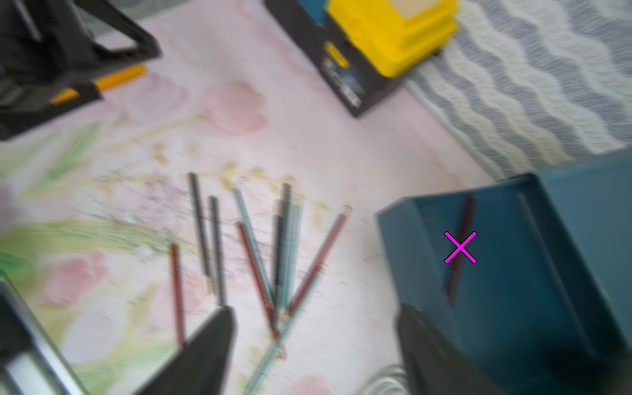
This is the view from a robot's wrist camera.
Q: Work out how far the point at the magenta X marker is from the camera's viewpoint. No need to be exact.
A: 24 centimeters
